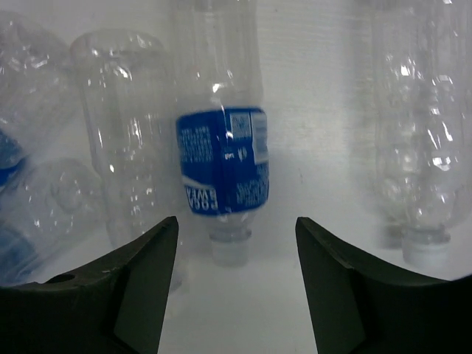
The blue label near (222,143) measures 6.0 cm across.
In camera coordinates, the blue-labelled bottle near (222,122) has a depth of 18.2 cm.
